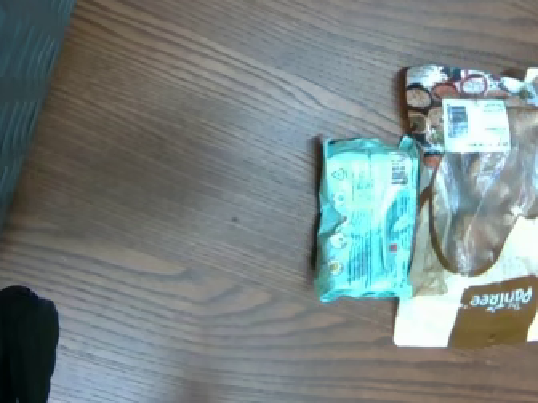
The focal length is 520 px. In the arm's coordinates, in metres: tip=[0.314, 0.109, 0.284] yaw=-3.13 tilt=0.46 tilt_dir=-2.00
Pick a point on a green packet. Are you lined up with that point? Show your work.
Green packet: at (370, 168)
Where the gripper would land: (210, 165)
Offset right in the image ≈ 0.115 m
Offset up in the image ≈ -0.001 m
Image right, in the arm's axes = (cos(yaw), sin(yaw)) = (cos(-3.13), sin(-3.13)) = (-1.000, -0.012)
Image up, in the arm's axes = (-sin(yaw), cos(yaw)) = (0.012, -1.000)
Move = offset right × image right + offset up × image up = 0.115 × (-1.000, -0.012) + (-0.001) × (0.012, -1.000) = (-0.115, 0.000) m
Target = tip + move = (0.314, 0.109) + (-0.115, 0.000) = (0.199, 0.109) m
Distance to move = √((-0.115)² + 0.000²) = 0.115 m
Lined up (within 0.02 m)? 0.115 ≥ 0.02, so no
